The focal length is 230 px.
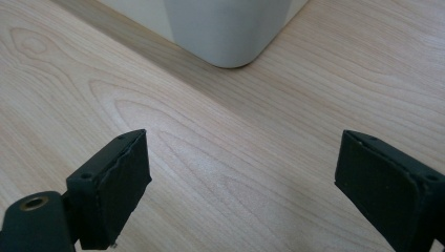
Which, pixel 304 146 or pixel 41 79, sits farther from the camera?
pixel 41 79

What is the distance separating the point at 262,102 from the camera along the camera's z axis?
152 mm

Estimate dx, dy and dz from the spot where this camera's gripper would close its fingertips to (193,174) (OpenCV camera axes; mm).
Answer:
(-25, 21, 16)

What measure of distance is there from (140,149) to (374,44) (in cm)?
19.0

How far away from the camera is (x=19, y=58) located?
0.172 m

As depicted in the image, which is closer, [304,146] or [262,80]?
[304,146]

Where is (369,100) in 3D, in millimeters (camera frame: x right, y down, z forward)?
(98, -16, 151)

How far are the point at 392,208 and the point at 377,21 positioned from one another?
0.607 ft

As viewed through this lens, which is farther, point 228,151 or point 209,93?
point 209,93

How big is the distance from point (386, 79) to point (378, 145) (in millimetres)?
114

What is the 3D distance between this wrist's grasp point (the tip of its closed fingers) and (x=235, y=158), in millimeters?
24

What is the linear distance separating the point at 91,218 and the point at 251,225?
78mm

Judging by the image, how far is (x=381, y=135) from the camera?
13.9 cm

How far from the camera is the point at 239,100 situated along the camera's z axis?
0.499 feet

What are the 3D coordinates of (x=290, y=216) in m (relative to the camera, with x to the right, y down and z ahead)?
(0.035, 0.047, 0.117)

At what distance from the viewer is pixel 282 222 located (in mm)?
116

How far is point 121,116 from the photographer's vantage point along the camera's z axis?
0.147m

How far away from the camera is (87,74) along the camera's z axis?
16.4 cm

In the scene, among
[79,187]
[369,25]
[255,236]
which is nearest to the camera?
[79,187]

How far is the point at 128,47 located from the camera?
17.8 cm

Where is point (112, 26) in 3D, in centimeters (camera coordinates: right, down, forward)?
(-9.1, -8.3, 18.9)

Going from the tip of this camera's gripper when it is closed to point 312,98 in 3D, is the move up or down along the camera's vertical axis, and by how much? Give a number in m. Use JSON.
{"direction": "up", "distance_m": 0.025}

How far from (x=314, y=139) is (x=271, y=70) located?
5.8cm

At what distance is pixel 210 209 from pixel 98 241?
63mm

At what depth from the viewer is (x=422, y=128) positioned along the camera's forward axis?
142 mm

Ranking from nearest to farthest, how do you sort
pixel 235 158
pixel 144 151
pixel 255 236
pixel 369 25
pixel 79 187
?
pixel 79 187 < pixel 144 151 < pixel 255 236 < pixel 235 158 < pixel 369 25

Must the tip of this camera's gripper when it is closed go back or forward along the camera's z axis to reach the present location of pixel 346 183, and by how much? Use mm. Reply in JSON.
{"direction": "back", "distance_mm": 24}
